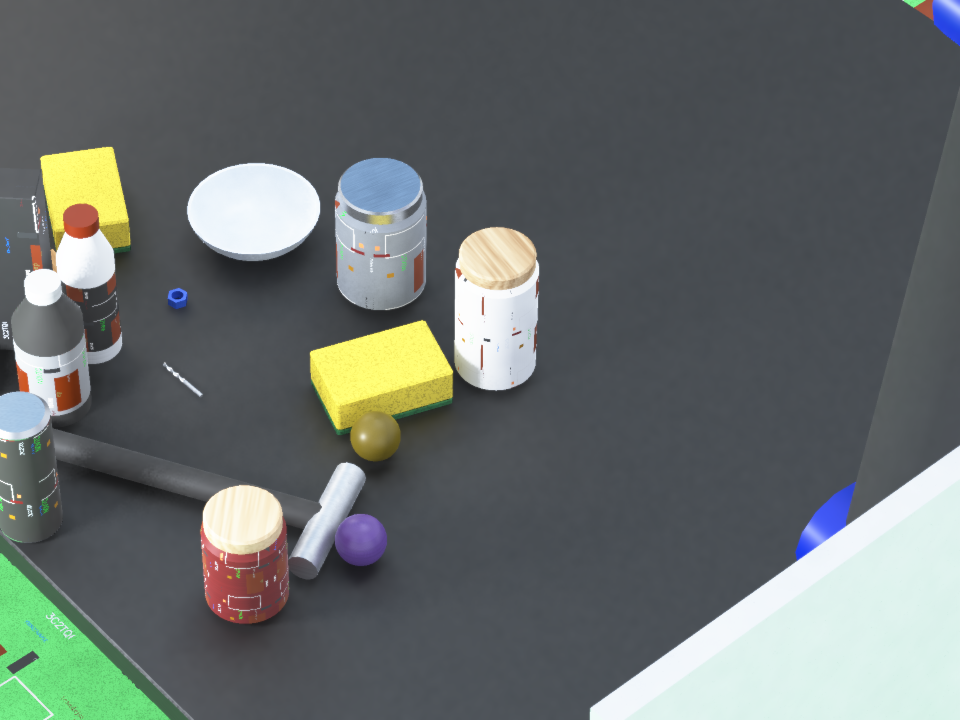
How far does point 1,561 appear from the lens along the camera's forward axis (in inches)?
134.91

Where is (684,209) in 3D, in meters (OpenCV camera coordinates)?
(0.188, -0.138, 2.922)

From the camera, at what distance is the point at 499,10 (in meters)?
3.115

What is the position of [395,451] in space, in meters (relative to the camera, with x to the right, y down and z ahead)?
(-0.071, 0.077, 2.688)

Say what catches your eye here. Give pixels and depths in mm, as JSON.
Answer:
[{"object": "bottle", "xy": [52, 348], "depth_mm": 2653}, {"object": "ball", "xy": [375, 436], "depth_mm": 2669}]

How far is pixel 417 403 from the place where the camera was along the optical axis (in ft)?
8.953

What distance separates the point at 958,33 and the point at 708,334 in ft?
2.591

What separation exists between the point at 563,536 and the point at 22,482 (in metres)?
0.448

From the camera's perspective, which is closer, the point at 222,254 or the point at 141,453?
the point at 141,453

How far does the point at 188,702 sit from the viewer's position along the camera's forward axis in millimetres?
2518

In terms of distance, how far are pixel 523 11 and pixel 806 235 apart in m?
0.404

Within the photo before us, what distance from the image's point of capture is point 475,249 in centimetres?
268.3

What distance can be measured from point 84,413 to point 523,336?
383 millimetres

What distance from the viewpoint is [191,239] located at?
113.58 inches

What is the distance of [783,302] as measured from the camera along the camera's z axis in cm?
283.9

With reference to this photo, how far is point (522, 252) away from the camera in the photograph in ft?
8.797

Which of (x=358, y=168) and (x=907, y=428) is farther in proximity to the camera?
(x=358, y=168)

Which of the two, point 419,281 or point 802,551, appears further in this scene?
point 419,281
